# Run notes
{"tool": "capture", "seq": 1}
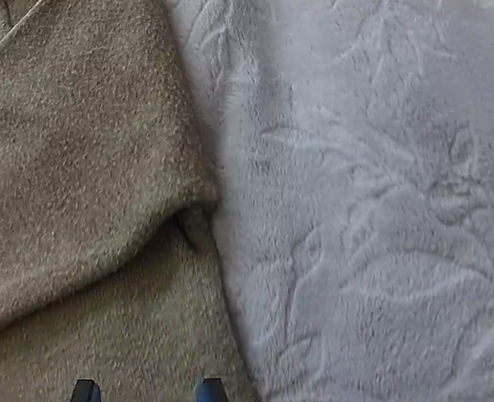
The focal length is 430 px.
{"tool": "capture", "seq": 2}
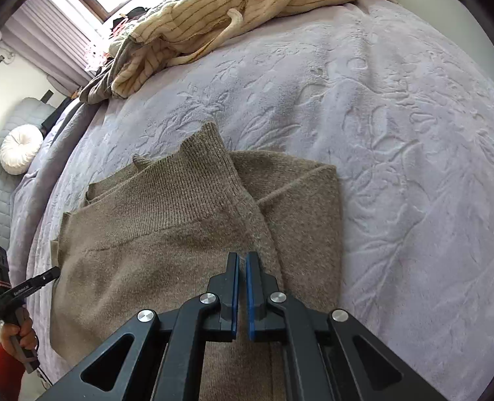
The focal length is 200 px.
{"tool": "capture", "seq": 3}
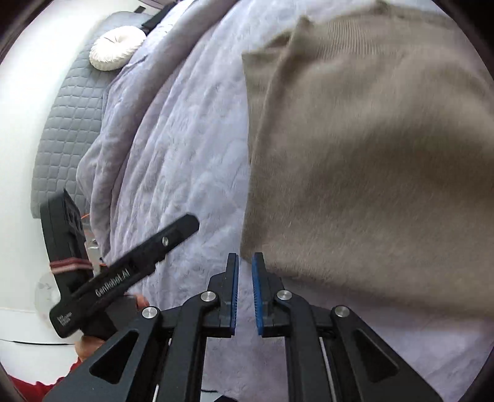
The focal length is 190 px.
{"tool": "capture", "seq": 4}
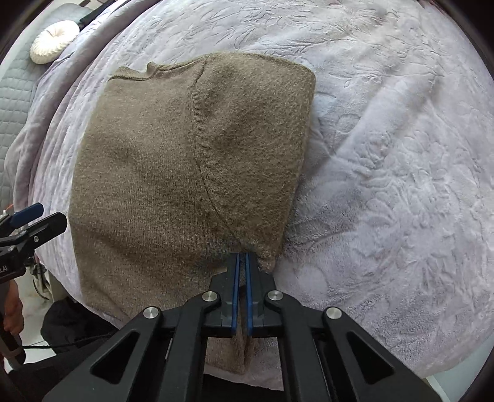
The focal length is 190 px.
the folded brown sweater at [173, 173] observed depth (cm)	12.7
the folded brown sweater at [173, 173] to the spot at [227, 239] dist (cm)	5.9
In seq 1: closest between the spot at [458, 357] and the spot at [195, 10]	spot at [458, 357]
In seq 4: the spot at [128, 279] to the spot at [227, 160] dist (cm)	11.8
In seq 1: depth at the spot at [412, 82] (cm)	13.7
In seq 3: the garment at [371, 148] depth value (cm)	9.2
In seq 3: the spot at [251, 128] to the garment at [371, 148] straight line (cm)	10.4
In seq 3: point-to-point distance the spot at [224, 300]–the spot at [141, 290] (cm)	30.0
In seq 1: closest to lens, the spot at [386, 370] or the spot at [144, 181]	spot at [386, 370]
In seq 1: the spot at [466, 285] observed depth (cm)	11.8
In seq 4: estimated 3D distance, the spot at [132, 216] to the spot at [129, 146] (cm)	5.7
